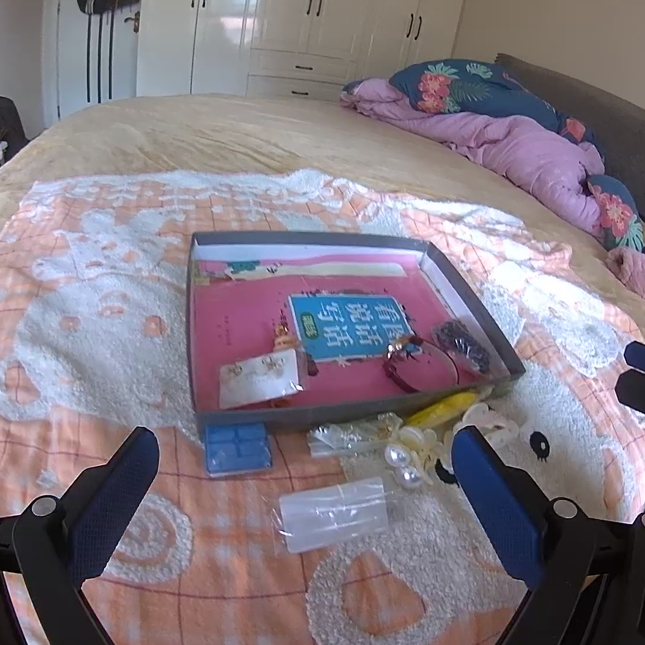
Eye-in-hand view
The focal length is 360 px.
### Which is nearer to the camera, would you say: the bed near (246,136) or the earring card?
The earring card.

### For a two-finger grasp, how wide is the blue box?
4.2 cm.

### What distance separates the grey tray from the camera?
25.5 cm.

